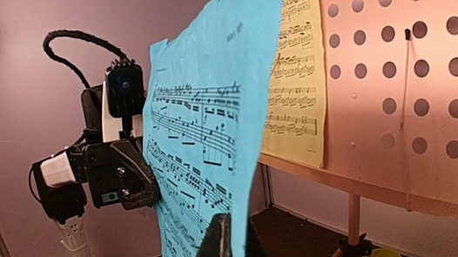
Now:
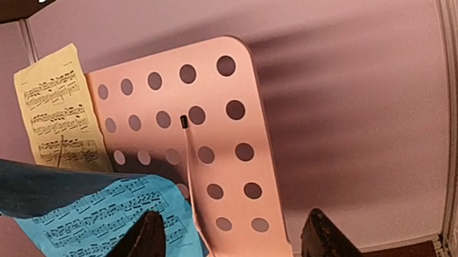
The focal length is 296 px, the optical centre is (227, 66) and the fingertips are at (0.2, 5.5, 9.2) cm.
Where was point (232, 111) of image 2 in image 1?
[451, 27]
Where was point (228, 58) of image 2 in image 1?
out of view
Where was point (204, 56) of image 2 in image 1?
out of view
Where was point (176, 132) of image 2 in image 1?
[397, 46]
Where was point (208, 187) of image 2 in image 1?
[416, 103]
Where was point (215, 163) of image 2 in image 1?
[428, 77]
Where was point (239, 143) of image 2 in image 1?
[454, 57]
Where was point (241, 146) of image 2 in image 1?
[455, 61]
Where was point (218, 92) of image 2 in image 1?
[441, 9]
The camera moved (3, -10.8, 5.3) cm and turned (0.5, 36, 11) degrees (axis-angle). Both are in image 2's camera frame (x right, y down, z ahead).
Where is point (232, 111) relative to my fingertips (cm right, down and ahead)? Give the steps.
Match in image 1: (451, 27)
Lens distortion: too large to triangulate
Estimated depth ~ 27.8 cm
Right of the camera = (x - centre x) * depth / focal length = (232 - 227) * 27.8 / 296 = 0.5 cm
Down from the camera = (y - centre y) * depth / focal length = (111 - 66) * 27.8 / 296 = 4.2 cm
From the fingertips = (right, down, depth) - fingertips = (0.5, 4.2, 27.8) - (0.2, 5.5, 9.2) = (0.3, -1.3, 18.6) cm
Between the fingers? no
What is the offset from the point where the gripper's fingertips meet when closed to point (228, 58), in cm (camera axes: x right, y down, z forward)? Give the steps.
Match in image 1: out of view, so can't triangulate
Estimated depth ~ 27.4 cm
Right of the camera = (x - centre x) * depth / focal length = (228 - 227) * 27.4 / 296 = 0.1 cm
Down from the camera = (y - centre y) * depth / focal length = (58 - 66) * 27.4 / 296 = -0.7 cm
From the fingertips = (right, down, depth) - fingertips = (0.1, -0.7, 27.4) - (0.2, 5.5, 9.2) = (-0.1, -6.2, 18.2) cm
Between the fingers? no
